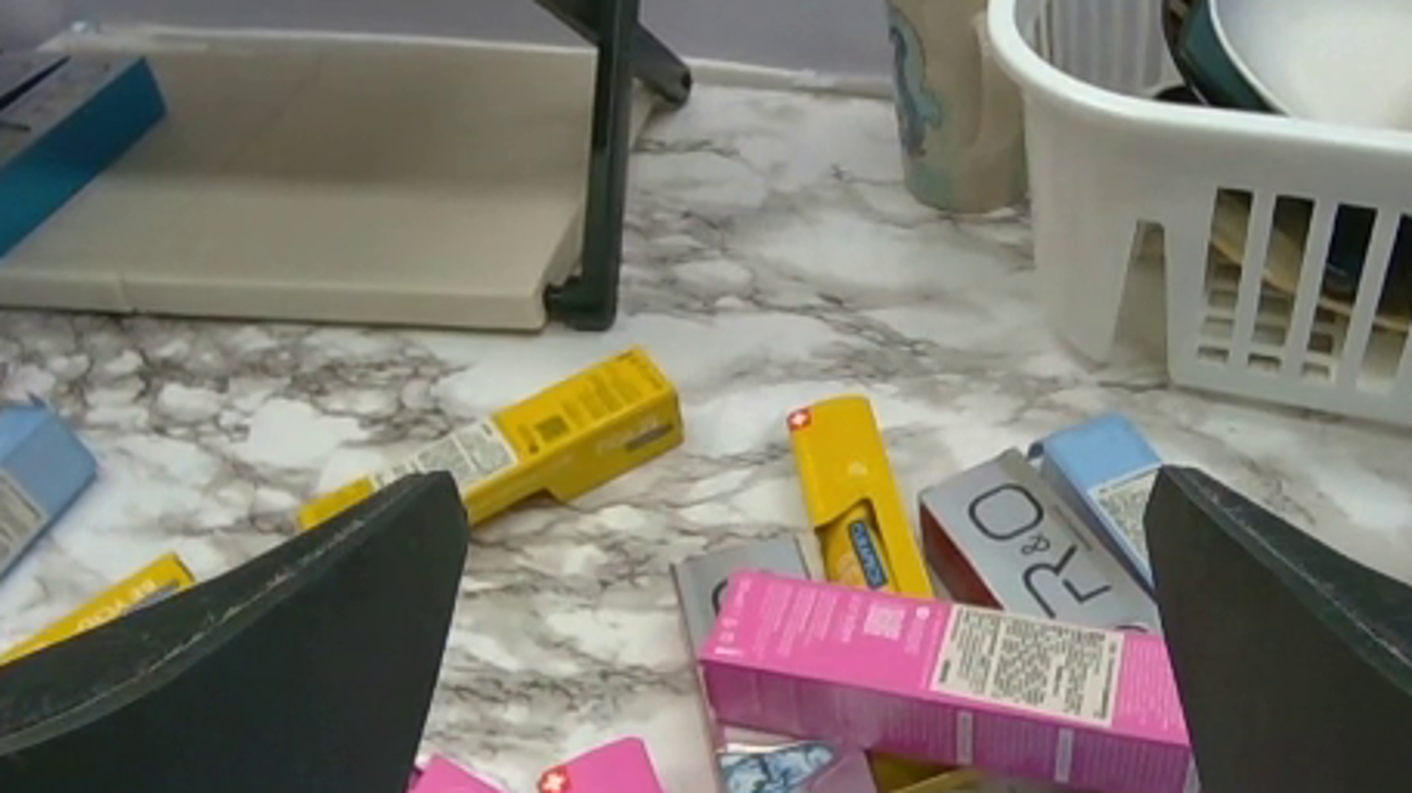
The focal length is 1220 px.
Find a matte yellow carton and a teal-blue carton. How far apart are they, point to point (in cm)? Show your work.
Matte yellow carton: pixel (596, 425), depth ≈ 51.6 cm
Teal-blue carton: pixel (23, 469), depth ≈ 52.1 cm
Offset across the image ≈ 25.1 cm
Depth offset = 52.1 - 51.6 = 0.5 cm
Distance = √(offset across the image² + depth offset²) = √(25.1² + 0.5²) = 25.1 cm
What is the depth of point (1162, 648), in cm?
37.1
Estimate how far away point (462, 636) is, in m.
0.481
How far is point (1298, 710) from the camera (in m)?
0.100
